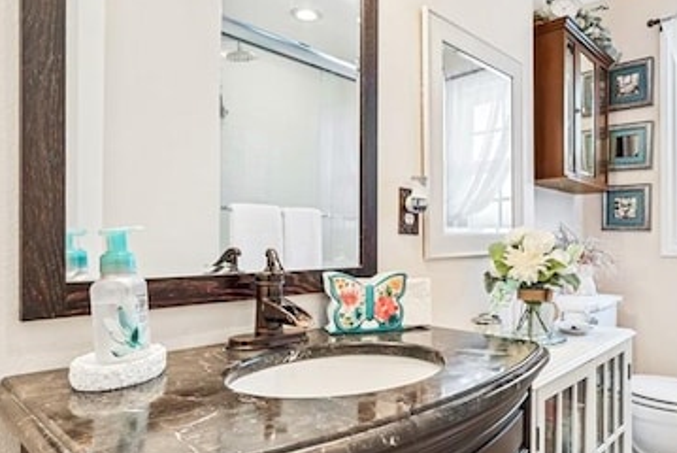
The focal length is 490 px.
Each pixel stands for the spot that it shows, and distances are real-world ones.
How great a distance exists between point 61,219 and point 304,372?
0.49 metres

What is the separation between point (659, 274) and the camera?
93.4 inches

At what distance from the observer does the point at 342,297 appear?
1120mm

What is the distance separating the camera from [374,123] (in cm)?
130

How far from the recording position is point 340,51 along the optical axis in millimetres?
1236

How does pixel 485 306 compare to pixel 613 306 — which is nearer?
pixel 485 306

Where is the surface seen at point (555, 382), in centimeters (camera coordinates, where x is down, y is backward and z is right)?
(41, -121, 57)

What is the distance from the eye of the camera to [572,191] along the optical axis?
2.53 metres

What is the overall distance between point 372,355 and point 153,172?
54 cm

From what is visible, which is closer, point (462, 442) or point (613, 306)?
point (462, 442)

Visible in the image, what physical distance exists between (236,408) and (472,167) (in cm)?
127

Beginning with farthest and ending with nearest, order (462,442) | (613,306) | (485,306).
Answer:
(613,306) > (485,306) > (462,442)

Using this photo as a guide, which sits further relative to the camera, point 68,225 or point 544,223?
point 544,223

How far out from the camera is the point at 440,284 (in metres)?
1.53

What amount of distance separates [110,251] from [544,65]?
1.95 m

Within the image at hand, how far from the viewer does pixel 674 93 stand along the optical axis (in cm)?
233

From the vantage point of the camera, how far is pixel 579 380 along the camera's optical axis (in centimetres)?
135

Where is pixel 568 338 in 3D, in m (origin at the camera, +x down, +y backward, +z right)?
(0.38, -1.58, 0.79)

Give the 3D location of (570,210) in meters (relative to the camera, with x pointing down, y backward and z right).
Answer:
(-0.09, -2.58, 1.31)

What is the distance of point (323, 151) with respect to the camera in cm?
120

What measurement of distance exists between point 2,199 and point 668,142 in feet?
8.93

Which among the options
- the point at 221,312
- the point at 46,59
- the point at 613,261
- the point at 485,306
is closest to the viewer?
the point at 46,59

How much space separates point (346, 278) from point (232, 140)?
384 millimetres
